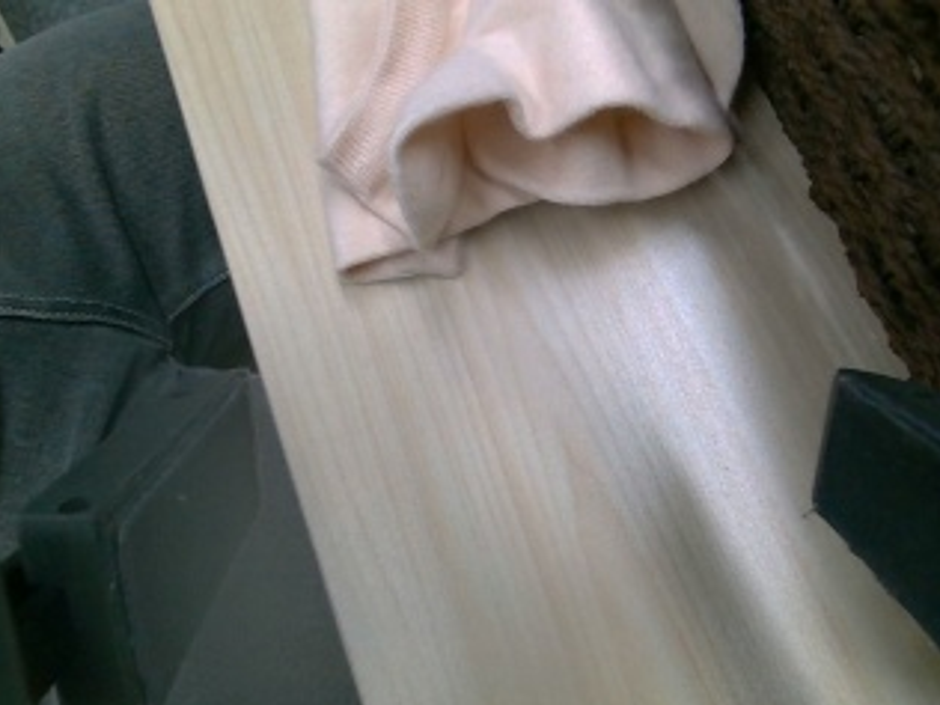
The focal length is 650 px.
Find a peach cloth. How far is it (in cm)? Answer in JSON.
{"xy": [504, 105], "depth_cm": 15.1}
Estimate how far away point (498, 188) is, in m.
0.163
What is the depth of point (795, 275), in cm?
16.0
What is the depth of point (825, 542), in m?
0.144
